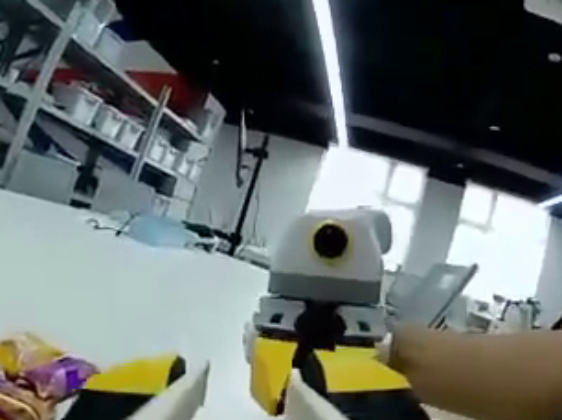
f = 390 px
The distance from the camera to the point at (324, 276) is 0.25 m.
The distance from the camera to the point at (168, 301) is 0.62 m.
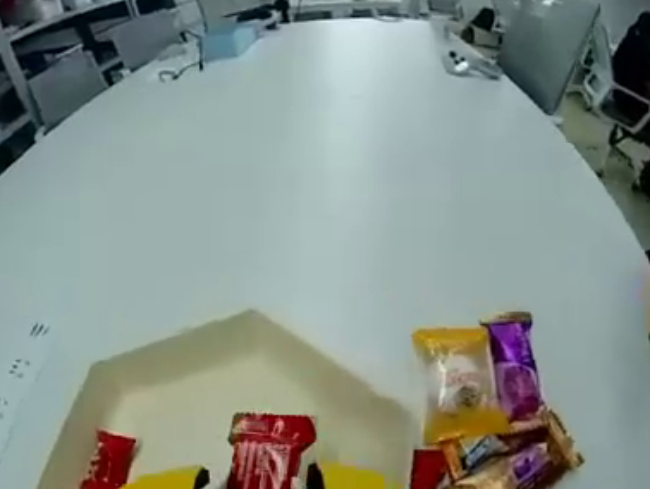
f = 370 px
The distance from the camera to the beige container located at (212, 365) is 0.20 m.
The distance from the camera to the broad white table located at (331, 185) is 0.36 m.
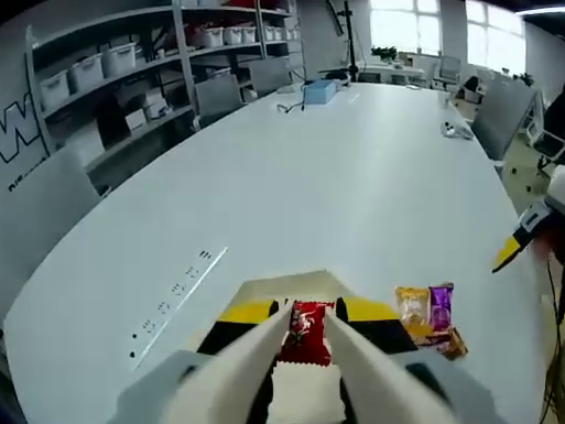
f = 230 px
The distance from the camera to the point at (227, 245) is 0.41 m.
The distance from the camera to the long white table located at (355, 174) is 0.51 m.
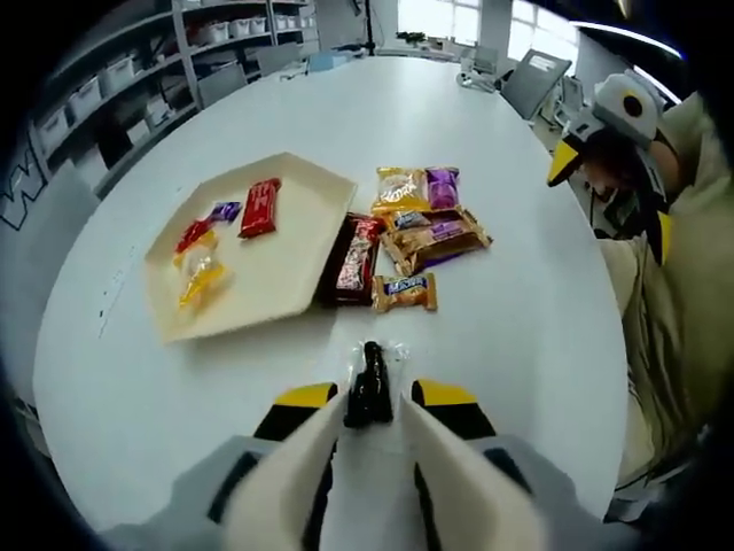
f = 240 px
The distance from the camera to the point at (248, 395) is 0.13 m.
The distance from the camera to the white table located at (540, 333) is 0.15 m.
